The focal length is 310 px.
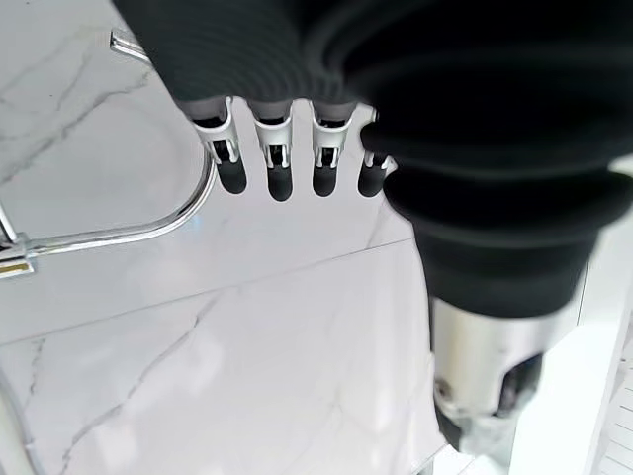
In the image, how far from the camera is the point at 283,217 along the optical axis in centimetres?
59.5

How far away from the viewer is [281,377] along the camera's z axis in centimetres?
66.1

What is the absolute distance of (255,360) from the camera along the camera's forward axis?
0.619 meters

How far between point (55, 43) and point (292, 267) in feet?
1.535

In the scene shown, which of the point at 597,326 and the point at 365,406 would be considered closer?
the point at 365,406

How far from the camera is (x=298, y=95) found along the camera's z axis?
7.2 centimetres

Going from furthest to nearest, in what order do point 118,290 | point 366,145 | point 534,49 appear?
point 118,290 → point 366,145 → point 534,49

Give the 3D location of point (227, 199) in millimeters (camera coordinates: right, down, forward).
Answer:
(-163, -96, 532)

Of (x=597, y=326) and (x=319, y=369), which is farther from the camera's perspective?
(x=597, y=326)

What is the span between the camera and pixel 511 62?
0.147 feet

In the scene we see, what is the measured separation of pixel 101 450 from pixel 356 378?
1.752ft

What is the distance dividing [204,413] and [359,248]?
0.459 m

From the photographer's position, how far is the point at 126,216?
1.489 feet

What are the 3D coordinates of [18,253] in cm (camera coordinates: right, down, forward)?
(-29.1, -0.1, 29.3)

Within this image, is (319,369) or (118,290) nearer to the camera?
(118,290)

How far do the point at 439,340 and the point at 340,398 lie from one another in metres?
0.778

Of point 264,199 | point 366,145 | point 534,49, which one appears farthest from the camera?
point 264,199

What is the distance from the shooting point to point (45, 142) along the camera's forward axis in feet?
1.280

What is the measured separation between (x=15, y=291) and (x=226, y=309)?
28.4cm

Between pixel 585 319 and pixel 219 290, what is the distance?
5.927ft

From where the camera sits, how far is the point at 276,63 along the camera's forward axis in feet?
0.209

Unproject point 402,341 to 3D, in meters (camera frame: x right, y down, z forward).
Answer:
(0.224, 0.245, 0.862)

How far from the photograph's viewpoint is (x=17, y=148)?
14.78 inches
